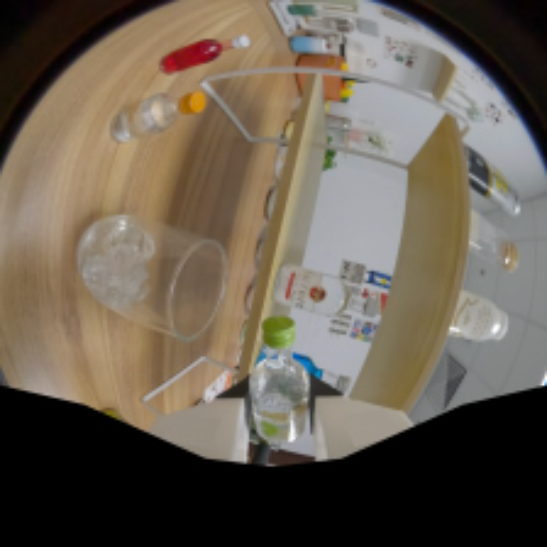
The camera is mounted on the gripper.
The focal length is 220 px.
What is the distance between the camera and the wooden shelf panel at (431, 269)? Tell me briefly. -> The camera is separated from the wooden shelf panel at (431, 269) by 185 millimeters.
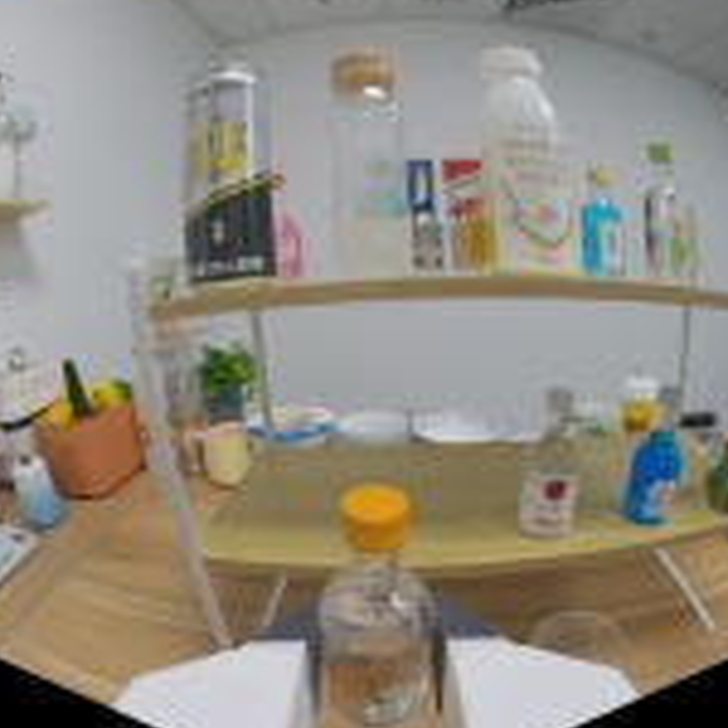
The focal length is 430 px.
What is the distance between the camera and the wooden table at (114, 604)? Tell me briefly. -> The camera is separated from the wooden table at (114, 604) by 374 millimeters.
